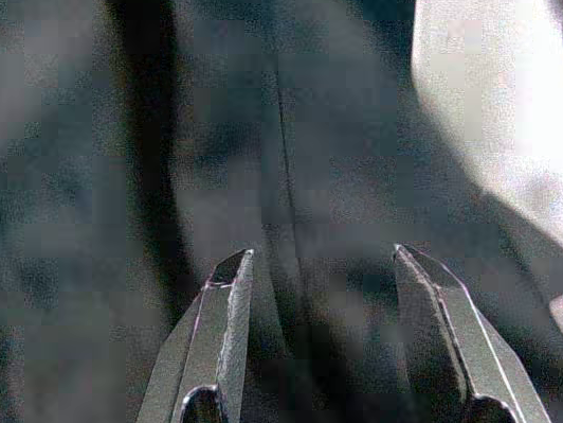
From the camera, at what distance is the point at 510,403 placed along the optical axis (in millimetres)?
66

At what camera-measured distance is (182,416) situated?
0.212ft

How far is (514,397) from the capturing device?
6.7 cm

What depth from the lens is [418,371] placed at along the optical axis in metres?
0.09

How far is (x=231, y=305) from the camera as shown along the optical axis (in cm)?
8.4

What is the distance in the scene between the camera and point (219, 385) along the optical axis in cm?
6.9

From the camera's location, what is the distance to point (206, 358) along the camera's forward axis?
0.238 feet

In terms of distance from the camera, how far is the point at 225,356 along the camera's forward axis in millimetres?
74

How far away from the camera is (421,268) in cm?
9.2

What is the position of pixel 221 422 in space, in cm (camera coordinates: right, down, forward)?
(-1.0, 3.4, 6.9)
